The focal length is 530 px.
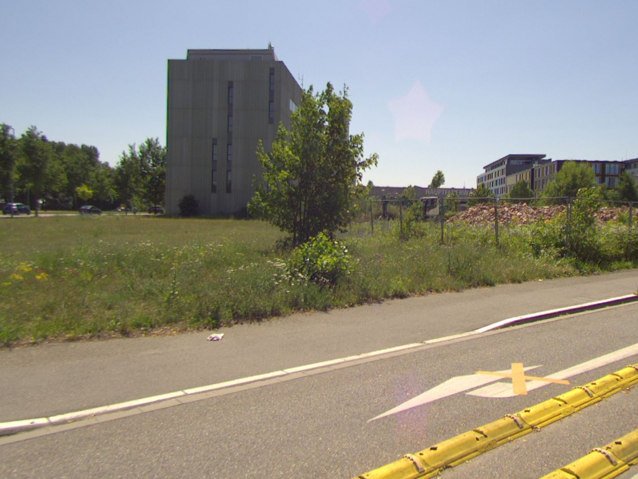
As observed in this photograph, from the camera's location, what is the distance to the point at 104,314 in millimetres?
6948

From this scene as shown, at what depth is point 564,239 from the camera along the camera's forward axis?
13.9 m

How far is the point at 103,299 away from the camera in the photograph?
7.78 m

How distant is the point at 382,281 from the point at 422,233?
46.9 ft

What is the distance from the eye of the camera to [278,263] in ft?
28.3

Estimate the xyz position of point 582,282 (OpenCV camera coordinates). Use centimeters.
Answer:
(592, 93, 1132)

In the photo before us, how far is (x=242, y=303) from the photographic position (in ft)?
24.8

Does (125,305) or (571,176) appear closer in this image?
(125,305)

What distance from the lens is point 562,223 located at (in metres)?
14.5

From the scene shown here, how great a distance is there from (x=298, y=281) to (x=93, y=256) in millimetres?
5392

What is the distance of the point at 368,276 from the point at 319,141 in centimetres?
891

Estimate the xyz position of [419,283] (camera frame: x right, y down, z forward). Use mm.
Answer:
(1914, 804, 9805)

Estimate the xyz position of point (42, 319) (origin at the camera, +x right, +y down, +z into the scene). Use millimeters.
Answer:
(-3285, 919, 6749)

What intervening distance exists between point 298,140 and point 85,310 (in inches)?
450

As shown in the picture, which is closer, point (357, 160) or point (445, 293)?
point (445, 293)

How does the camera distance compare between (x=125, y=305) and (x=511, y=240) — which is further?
(x=511, y=240)

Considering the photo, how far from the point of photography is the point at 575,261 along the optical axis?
13019mm

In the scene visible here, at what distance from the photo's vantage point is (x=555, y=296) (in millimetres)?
9256

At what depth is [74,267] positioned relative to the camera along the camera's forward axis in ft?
36.0

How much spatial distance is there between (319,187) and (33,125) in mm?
59133

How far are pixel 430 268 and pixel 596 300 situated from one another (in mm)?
3382

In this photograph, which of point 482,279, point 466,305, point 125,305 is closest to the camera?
point 125,305

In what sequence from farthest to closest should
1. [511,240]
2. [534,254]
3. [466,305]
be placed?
[511,240] → [534,254] → [466,305]
